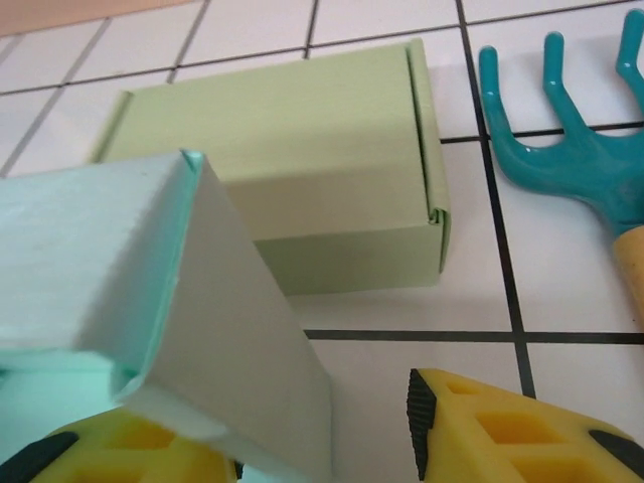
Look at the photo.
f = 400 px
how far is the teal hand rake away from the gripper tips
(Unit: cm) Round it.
My estimate: 14 cm.

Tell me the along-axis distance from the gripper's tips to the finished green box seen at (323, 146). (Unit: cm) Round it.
9 cm from the fingertips.

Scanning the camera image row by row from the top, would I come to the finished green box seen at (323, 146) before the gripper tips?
Yes.

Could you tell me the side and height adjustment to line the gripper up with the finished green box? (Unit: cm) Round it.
The move is 0 cm left and 4 cm up.

